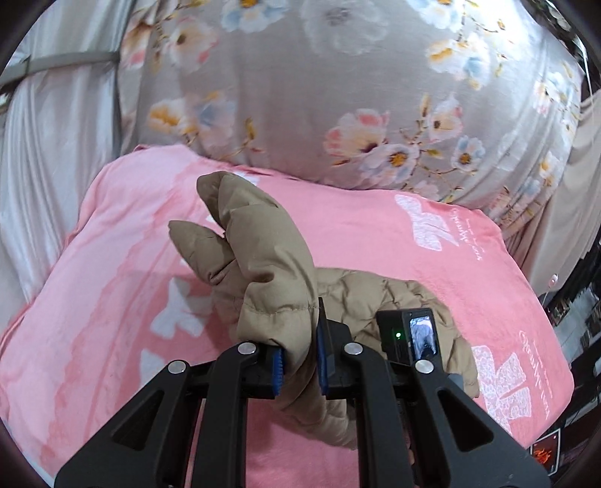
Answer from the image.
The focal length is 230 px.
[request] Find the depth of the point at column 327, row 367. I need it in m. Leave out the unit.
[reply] 0.072
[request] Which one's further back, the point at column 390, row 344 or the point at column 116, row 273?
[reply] point at column 116, row 273
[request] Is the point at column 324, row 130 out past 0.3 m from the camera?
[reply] yes
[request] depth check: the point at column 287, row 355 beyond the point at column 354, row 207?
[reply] no
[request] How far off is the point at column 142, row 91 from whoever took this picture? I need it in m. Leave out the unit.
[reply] 0.453
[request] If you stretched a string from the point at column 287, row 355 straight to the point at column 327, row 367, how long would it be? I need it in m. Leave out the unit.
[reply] 0.021
